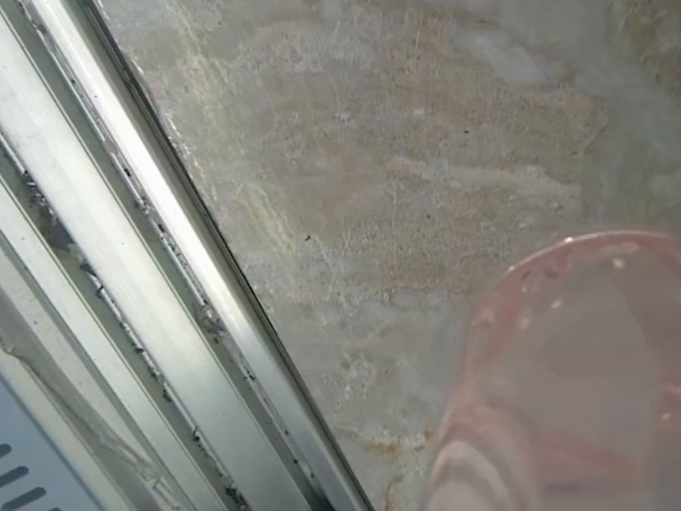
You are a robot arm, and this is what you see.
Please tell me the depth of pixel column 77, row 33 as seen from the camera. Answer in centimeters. Its depth is about 21.7cm.
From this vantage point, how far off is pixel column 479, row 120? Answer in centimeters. About 23.4cm from the camera.
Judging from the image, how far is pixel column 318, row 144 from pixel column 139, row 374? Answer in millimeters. ~109mm
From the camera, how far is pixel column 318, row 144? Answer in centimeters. It's about 23.4cm away.
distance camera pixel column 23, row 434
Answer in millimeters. Pixel column 23, row 434 sits about 264mm away.
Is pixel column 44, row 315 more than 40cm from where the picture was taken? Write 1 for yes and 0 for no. 0
